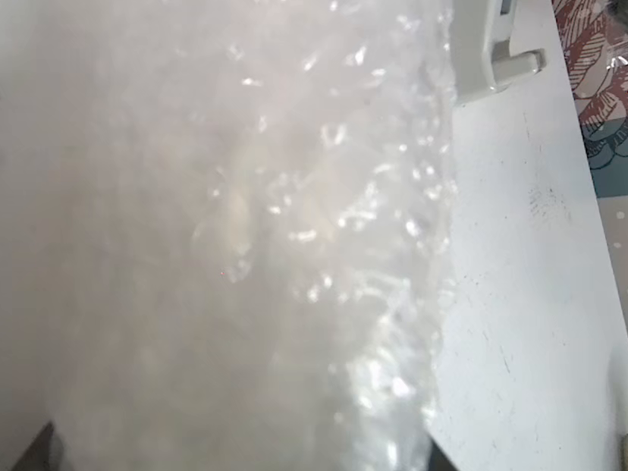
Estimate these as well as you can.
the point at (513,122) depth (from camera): 0.41 m
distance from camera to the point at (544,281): 0.41 m
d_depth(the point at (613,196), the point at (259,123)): 0.63 m
